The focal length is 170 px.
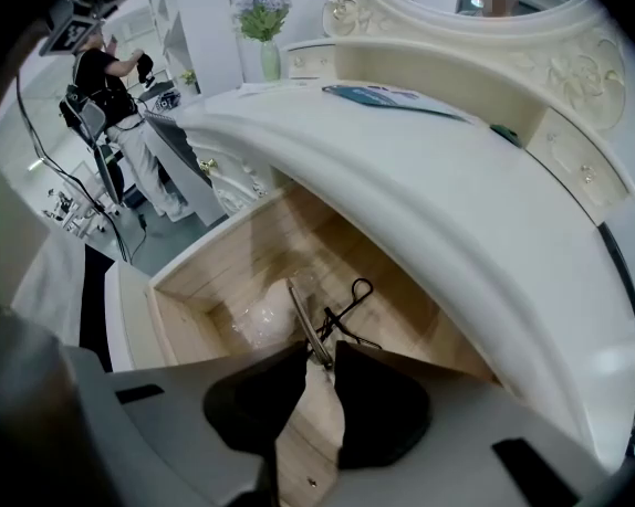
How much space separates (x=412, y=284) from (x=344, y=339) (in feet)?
0.302

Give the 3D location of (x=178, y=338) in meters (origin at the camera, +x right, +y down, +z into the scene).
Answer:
(-0.099, 0.059, 0.091)

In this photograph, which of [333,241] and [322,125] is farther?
[333,241]

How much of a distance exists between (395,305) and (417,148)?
140mm

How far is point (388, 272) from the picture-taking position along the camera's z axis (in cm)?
17.0

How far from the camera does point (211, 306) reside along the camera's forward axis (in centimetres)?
15.8

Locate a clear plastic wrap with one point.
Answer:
(256,316)

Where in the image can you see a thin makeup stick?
(302, 318)

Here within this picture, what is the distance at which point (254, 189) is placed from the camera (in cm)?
20.7

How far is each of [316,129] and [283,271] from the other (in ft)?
0.452

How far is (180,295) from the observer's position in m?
0.120

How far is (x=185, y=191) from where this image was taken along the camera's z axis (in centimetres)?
86.6

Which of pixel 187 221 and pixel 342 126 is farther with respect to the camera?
pixel 187 221

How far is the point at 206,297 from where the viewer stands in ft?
0.475

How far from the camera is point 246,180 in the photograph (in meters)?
0.210

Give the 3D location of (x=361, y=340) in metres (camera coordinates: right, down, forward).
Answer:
(0.041, 0.082, 0.142)

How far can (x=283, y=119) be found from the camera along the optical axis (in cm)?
8.5

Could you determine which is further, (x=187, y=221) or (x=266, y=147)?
(x=187, y=221)

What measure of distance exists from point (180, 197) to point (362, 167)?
5.058ft

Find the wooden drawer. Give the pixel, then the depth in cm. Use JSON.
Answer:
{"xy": [203, 280], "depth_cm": 13.0}
